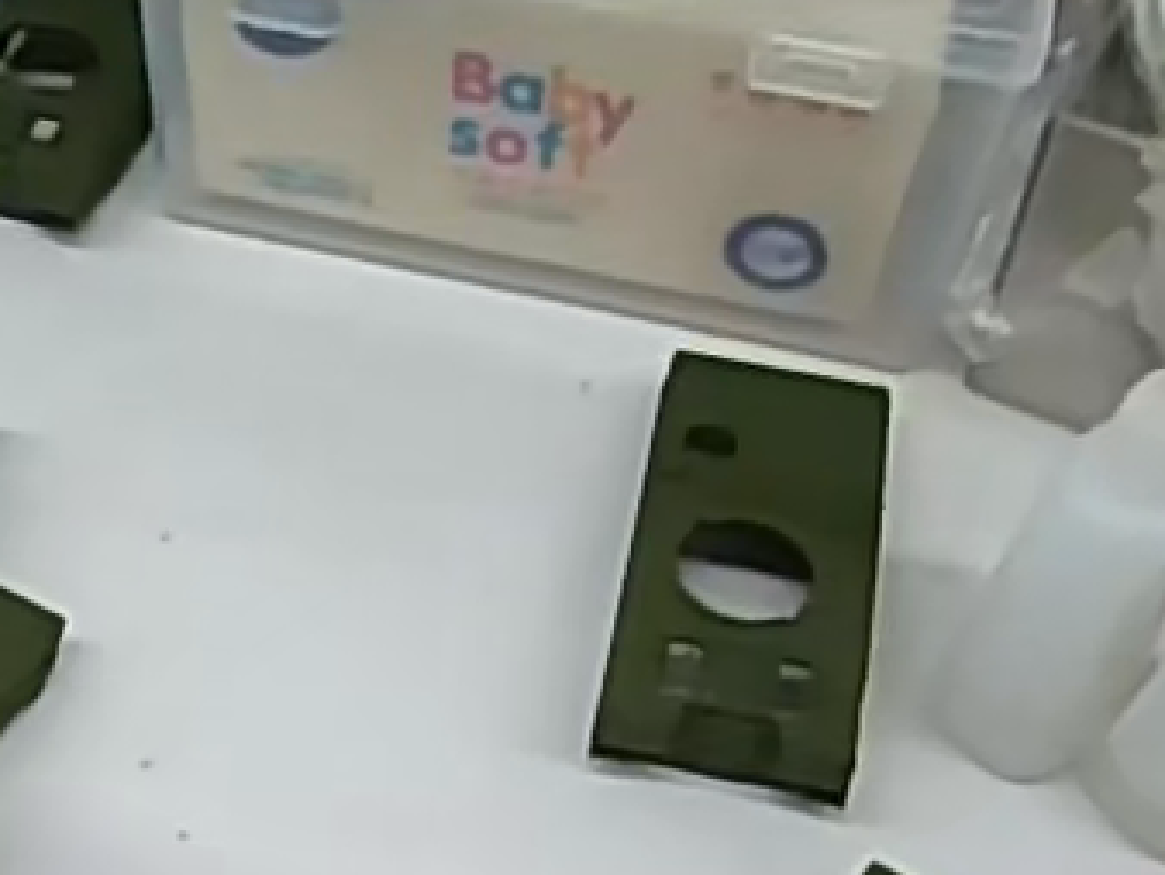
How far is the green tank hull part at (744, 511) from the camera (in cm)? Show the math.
Opposite edges: (799, 373), (716, 780)
True size ~ 8.0 cm
Size in the image = sqrt((799 - 716)**2 + (780 - 373)**2) = 415 px
Focal length ~ 2050 px
Distance = focal length * true size / size in the image = 2050 * 8.0 / 415 = 39.5 cm
